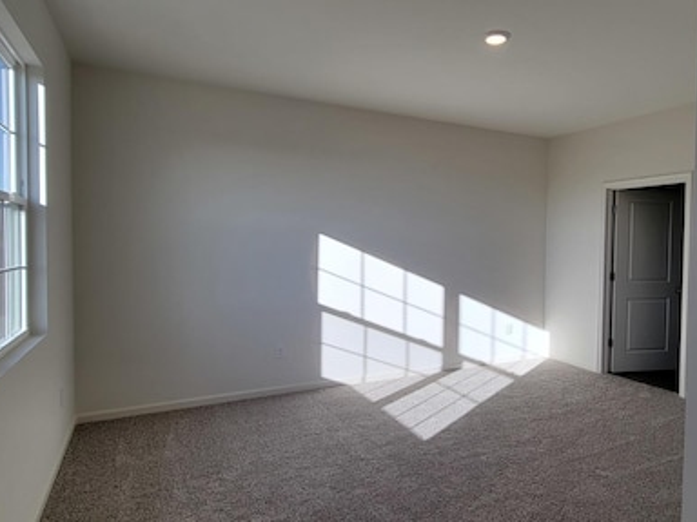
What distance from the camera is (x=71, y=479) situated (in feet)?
10.2

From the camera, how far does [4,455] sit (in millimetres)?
2177

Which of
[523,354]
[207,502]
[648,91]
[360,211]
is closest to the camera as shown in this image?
[207,502]

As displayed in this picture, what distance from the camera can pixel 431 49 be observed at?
10.6ft

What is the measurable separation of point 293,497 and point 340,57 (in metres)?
2.71

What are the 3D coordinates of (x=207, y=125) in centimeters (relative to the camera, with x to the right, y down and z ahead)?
(-109, -108, 428)

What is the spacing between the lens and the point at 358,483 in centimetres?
294

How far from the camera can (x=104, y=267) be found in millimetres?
4054

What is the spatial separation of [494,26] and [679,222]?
3.80m

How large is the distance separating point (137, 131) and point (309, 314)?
1.98m

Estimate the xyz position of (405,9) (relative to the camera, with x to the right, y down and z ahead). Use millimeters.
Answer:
(311, -1325, 2705)

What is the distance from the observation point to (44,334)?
290 centimetres

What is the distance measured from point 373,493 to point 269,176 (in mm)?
2709

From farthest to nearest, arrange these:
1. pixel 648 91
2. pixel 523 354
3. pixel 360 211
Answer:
pixel 523 354
pixel 360 211
pixel 648 91

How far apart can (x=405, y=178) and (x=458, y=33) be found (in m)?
2.14

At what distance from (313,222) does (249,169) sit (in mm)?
691

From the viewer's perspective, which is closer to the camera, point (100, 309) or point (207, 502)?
point (207, 502)

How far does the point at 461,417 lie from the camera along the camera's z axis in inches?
154

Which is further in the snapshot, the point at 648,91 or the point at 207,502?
the point at 648,91

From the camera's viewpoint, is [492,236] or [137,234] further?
[492,236]

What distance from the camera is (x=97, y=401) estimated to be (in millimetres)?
4076

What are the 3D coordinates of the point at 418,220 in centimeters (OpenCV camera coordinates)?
(72, -41, 511)

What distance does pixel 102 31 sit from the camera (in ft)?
10.8
